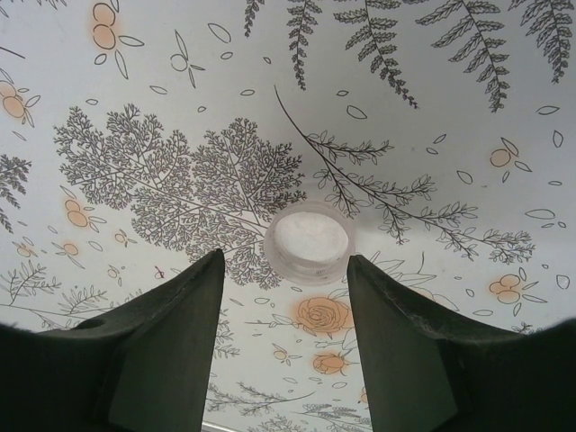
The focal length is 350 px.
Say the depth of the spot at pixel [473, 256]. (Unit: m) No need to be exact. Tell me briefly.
The spot at pixel [473, 256] is at a depth of 0.16 m.
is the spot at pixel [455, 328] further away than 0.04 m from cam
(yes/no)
yes
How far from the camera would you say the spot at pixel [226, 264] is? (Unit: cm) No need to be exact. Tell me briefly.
The spot at pixel [226, 264] lies at roughly 19 cm from the camera.
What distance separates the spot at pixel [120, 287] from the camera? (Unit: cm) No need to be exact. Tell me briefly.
The estimated depth of the spot at pixel [120, 287] from the camera is 21 cm.
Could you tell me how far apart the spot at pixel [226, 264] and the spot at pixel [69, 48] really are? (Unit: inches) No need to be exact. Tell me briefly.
Between the spot at pixel [226, 264] and the spot at pixel [69, 48], the distance is 5 in.
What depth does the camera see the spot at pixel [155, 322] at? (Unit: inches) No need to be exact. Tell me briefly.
In camera coordinates, the spot at pixel [155, 322] has a depth of 3 in.
